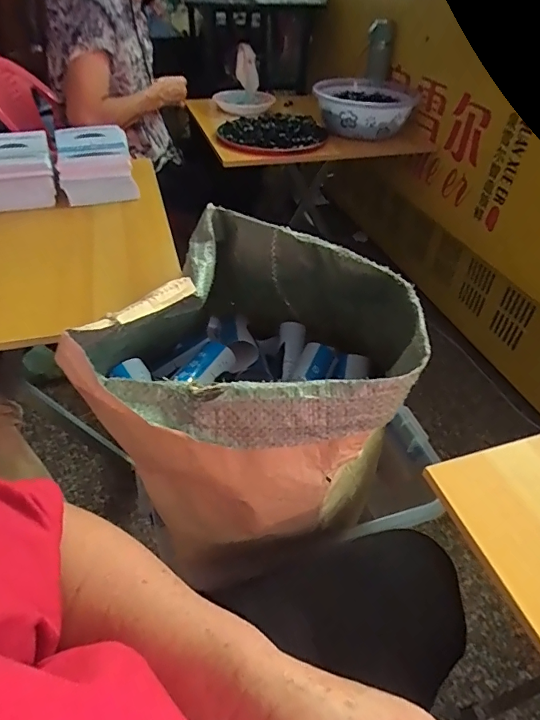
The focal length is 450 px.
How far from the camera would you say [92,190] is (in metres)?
0.84

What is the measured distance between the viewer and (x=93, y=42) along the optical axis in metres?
1.09

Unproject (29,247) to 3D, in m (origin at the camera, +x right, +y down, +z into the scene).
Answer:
(-0.394, -0.184, 0.741)

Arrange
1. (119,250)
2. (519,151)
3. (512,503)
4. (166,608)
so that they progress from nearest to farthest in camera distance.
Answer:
1. (166,608)
2. (512,503)
3. (119,250)
4. (519,151)

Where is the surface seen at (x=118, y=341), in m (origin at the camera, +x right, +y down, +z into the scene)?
(-0.161, -0.020, 0.481)

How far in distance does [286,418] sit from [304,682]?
18.2cm

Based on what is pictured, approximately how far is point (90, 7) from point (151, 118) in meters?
0.28

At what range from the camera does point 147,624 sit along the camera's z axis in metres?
0.23

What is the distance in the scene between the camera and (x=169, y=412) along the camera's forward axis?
37.0cm

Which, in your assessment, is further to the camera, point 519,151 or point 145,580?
point 519,151

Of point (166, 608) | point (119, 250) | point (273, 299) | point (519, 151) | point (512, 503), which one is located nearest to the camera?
point (166, 608)

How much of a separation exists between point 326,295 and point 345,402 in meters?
0.21

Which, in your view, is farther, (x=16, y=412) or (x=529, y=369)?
(x=529, y=369)

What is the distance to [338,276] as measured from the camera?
1.574 feet

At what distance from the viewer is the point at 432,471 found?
41.3 cm

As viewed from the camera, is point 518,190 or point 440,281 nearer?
point 518,190

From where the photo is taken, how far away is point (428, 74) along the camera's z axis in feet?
4.25

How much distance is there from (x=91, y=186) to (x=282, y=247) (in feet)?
1.62

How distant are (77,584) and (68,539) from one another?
0.03 m

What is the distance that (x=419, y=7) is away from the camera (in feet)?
4.24

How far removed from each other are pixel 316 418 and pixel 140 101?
1125 mm

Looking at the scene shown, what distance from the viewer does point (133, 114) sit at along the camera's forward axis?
116.8 cm

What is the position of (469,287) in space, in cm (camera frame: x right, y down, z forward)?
(62.1, -22.5, 140.4)
